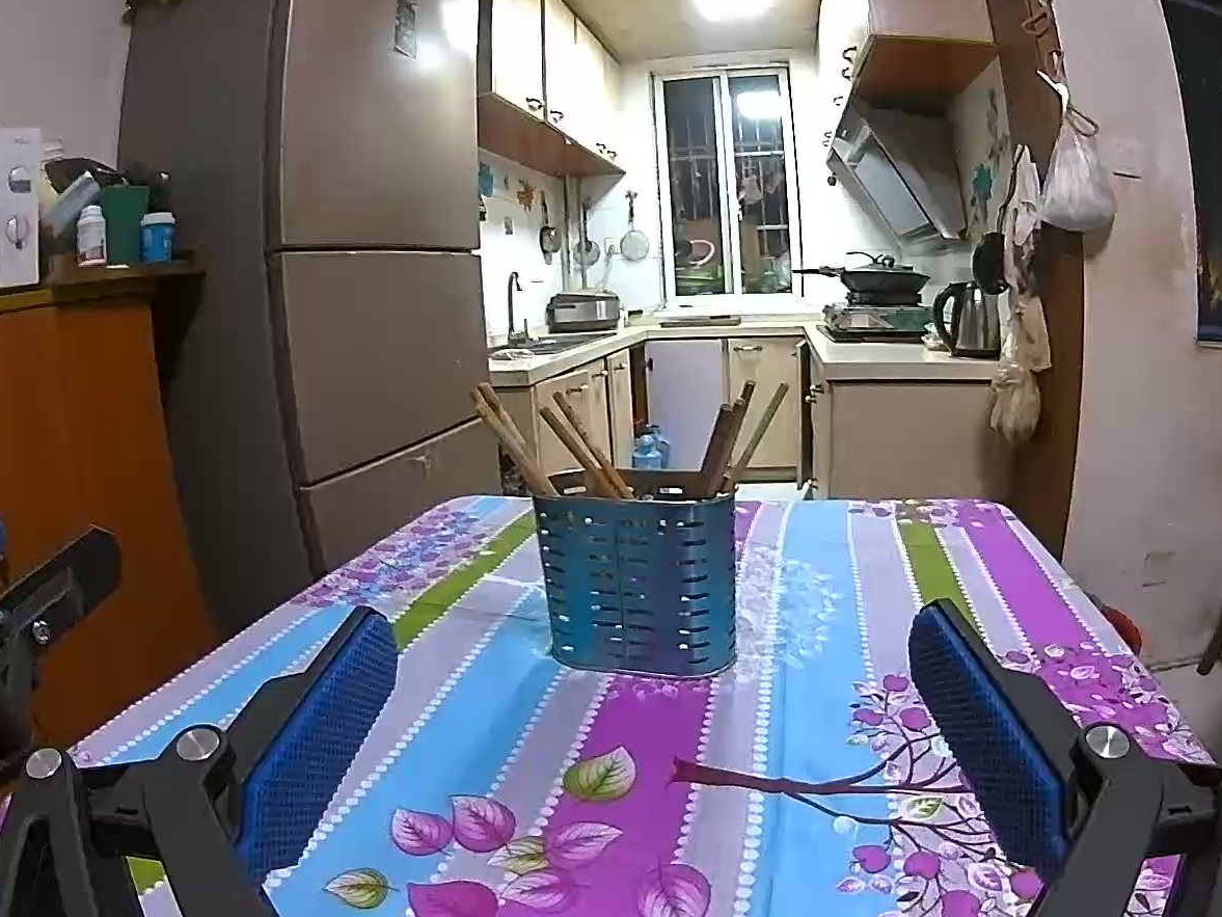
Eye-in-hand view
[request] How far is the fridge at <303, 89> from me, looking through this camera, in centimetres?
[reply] 76.2 centimetres
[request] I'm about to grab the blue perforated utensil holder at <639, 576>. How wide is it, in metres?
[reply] 0.138 metres
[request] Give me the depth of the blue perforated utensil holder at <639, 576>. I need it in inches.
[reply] 17.2 inches
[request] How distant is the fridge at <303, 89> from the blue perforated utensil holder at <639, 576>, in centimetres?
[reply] 85.5 centimetres
